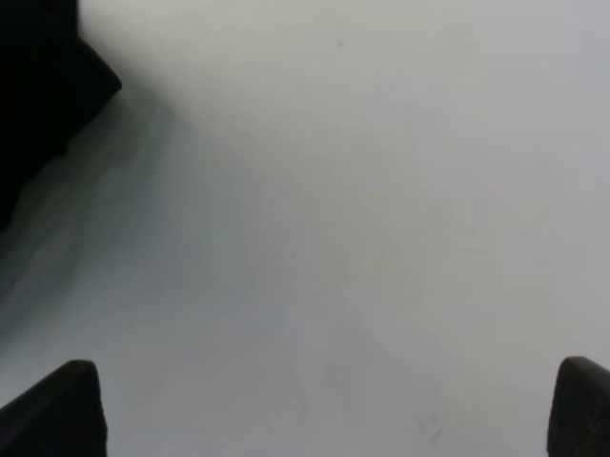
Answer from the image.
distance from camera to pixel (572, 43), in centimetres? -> 20.3 cm.
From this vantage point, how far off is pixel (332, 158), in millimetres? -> 217 mm.
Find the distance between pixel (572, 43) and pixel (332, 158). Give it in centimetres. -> 9.2 cm.
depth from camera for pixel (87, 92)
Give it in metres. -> 0.218 m.
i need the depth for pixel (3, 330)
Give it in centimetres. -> 24.1 cm.
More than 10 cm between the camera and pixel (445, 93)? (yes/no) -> Yes.
